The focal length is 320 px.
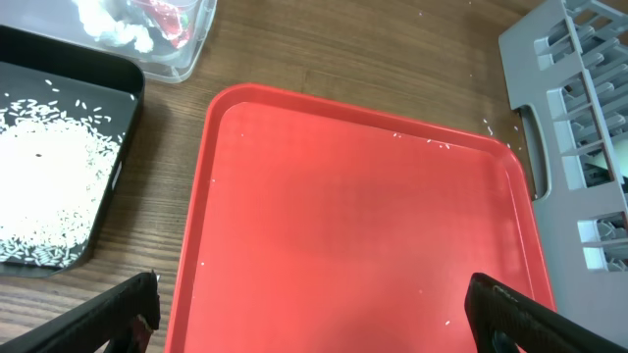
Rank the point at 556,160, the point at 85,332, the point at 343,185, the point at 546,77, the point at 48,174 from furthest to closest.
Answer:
the point at 546,77 → the point at 556,160 → the point at 343,185 → the point at 48,174 → the point at 85,332

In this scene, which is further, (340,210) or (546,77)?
(546,77)

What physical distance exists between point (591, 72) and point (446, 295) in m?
0.386

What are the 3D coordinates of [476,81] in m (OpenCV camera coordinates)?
(0.245, -0.145, 0.479)

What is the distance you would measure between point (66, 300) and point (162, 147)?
0.469 ft

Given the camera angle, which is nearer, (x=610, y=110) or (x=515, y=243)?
(x=515, y=243)

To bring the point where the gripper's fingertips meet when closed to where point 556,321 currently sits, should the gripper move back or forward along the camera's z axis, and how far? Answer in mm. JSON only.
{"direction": "back", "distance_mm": 30}

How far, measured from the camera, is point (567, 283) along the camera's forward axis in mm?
366

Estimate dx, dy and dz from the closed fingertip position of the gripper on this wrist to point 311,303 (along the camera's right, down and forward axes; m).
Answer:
(-0.002, 0.081, 0.195)

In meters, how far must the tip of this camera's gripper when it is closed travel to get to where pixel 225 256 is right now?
0.204

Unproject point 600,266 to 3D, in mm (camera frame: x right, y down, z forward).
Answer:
(311, 96, 343)

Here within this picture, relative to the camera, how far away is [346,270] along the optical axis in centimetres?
31.1

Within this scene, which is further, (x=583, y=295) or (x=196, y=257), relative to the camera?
(x=583, y=295)

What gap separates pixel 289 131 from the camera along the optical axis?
34.5 cm

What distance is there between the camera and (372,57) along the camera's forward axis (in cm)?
42.9

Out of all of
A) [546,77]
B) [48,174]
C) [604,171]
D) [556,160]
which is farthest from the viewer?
[546,77]

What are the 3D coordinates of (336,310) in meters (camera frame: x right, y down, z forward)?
(0.020, 0.123, 0.294)

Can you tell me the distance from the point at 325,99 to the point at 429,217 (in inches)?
7.02

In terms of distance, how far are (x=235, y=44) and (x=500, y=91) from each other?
0.400 metres

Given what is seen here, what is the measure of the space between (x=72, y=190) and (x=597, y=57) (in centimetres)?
62.8

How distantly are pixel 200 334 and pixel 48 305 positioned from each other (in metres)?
0.112

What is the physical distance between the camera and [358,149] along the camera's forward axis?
36.4 cm

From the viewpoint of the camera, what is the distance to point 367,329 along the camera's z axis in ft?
0.973

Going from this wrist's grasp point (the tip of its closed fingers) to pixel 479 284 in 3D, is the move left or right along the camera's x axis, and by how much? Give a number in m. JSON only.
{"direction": "right", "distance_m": 0.047}

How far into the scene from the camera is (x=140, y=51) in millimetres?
304

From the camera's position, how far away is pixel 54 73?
28.7 centimetres

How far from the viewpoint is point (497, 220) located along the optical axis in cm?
39.3
